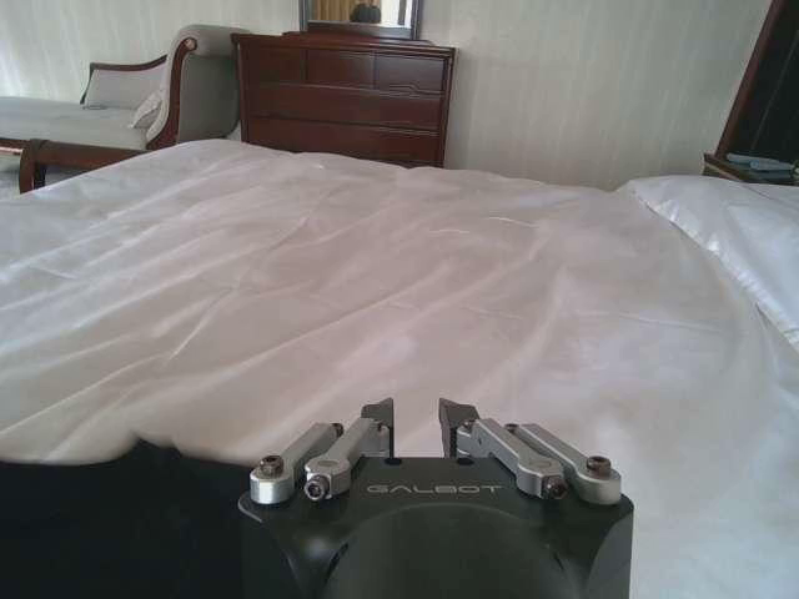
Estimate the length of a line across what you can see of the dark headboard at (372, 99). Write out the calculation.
Actual span ≈ 110.9 cm
Opposite edges: (241, 88), (446, 106)
Span in pixels = √((446 - 241)² + (106 - 88)²) = 206 px
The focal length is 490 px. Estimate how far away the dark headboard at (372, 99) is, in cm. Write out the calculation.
Depth = focal length × actual span / span in pixels = 490 × 110.9 / 206 = 263.8 cm
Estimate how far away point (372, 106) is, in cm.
257.7
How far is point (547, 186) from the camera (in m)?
1.163
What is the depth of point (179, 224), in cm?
74.0
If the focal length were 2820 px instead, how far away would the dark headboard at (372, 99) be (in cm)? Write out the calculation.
Depth = focal length × actual span / span in pixels = 2820 × 110.9 / 206 = 1518.1 cm
